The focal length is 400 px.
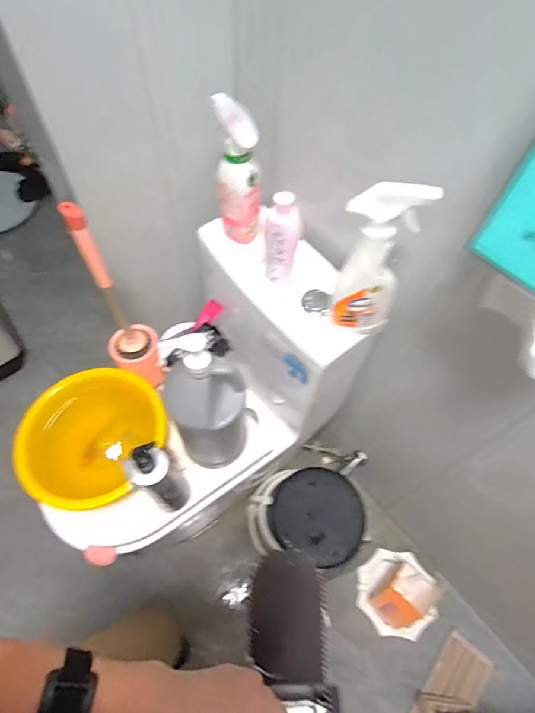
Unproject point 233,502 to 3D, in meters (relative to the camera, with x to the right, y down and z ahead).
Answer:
(-0.101, 0.442, 1.205)

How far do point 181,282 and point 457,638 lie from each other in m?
1.173

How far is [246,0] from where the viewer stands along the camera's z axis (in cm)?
60.5

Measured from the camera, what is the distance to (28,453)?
0.807 m

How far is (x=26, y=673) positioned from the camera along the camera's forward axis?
0.294 metres

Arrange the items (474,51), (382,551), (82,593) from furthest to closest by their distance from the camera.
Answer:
(82,593), (382,551), (474,51)

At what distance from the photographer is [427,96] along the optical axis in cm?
59.7

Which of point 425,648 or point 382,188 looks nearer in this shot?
point 382,188

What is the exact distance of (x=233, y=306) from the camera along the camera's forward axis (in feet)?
2.935

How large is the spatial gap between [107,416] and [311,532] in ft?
1.881

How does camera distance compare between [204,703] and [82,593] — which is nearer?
[204,703]

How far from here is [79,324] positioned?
151.2 centimetres

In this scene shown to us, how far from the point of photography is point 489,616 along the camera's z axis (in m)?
1.068

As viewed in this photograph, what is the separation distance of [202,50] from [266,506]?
40.14 inches

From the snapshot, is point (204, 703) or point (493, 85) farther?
point (493, 85)

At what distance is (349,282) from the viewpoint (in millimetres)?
570

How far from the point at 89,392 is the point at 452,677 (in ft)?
3.798

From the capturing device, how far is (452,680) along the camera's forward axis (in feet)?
3.374

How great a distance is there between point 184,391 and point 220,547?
764mm

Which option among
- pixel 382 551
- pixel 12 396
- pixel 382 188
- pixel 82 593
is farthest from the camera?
pixel 12 396

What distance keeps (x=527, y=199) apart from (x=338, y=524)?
0.886 m

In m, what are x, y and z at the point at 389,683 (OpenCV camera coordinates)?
(0.315, 0.843, 1.030)

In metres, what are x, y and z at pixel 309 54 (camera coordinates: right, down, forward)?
(0.064, -0.462, 0.611)
